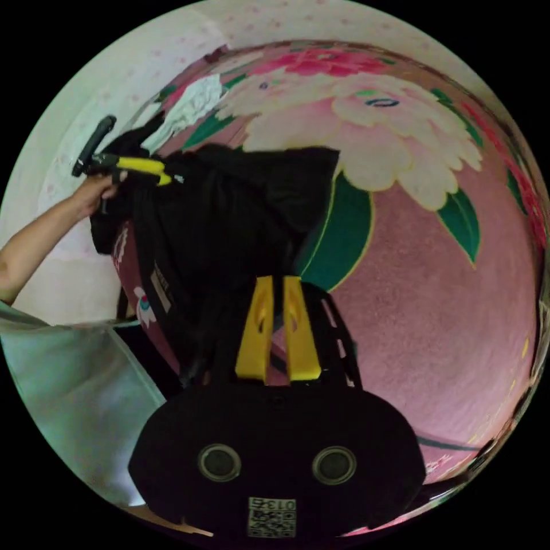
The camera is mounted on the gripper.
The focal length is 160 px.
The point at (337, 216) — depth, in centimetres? 18.2 centimetres
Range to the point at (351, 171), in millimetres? 180 millimetres
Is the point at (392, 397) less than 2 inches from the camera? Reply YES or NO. NO
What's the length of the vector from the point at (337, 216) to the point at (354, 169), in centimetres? 8.5 centimetres
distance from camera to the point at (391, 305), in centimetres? 15.6 centimetres
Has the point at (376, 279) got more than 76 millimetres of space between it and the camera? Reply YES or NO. YES
